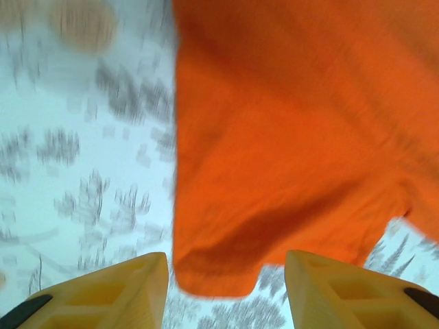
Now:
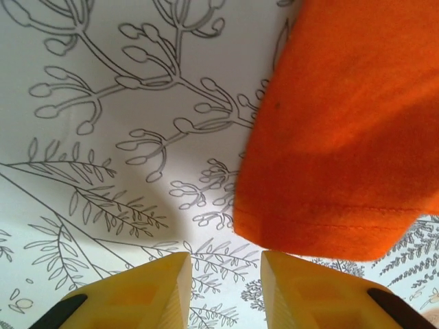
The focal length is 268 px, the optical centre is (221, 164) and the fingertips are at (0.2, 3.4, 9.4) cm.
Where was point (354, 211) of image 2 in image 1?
[225, 276]
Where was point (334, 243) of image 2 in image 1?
[220, 290]
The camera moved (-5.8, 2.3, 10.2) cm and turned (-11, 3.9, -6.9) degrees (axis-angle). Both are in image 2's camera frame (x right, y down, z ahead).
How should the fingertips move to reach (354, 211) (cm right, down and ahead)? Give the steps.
Same point in image 1: (225, 276)
Lens distortion: small
With the camera's turn undone = (225, 276) rotated by (11, -3.9, 6.9) degrees = (197, 218)
Parallax in x = 197 - 354 = -157 px
Pixels from centre = 197 - 221 = -24 px
Depth = (focal length * move right - pixels from centre * move ahead) / parallax = (268 * (-5.8) - (-24) * 10.2) / (-157) = (-1554.4 - (-244.8)) / (-157) = -1309.6 / (-157) = 8.3 cm
Right of the camera = (x - centre x) * depth / focal length = (354 - 221) * 8.3 / 268 = 4.1 cm
Down from the camera = (y - centre y) * depth / focal length = (211 - 164) * 8.3 / 268 = 1.5 cm
Offset = (right, down, depth) - fingertips = (4.1, 1.5, 8.3) - (0.2, 3.4, 9.4) = (3.9, -1.9, -1.1) cm
Between the fingers? no
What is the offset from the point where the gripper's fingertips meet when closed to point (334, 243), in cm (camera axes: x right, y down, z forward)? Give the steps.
Same point in image 1: (220, 290)
Lens distortion: small
With the camera's turn undone = (220, 290) rotated by (11, -3.9, 6.9) degrees = (191, 230)
Parallax in x = 191 - 334 = -143 px
Pixels from centre = 191 - 221 = -30 px
Depth = (focal length * move right - pixels from centre * move ahead) / parallax = (268 * (-5.8) - (-30) * 10.2) / (-143) = (-1554.4 - (-306)) / (-143) = -1248.4 / (-143) = 8.7 cm
Right of the camera = (x - centre x) * depth / focal length = (334 - 221) * 8.7 / 268 = 3.7 cm
Down from the camera = (y - centre y) * depth / focal length = (243 - 164) * 8.7 / 268 = 2.6 cm
Offset = (right, down, depth) - fingertips = (3.7, 2.6, 8.7) - (0.2, 3.4, 9.4) = (3.5, -0.8, -0.7) cm
Between the fingers? maybe
